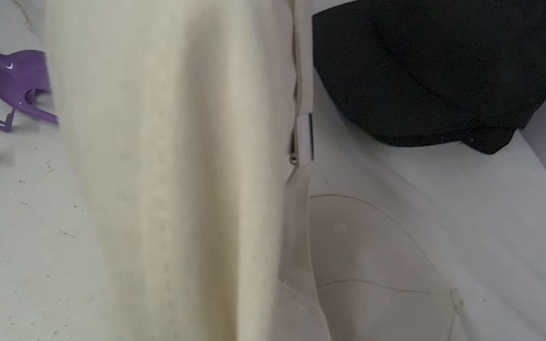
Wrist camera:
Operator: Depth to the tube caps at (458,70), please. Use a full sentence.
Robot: This photo doesn't show any tube caps.
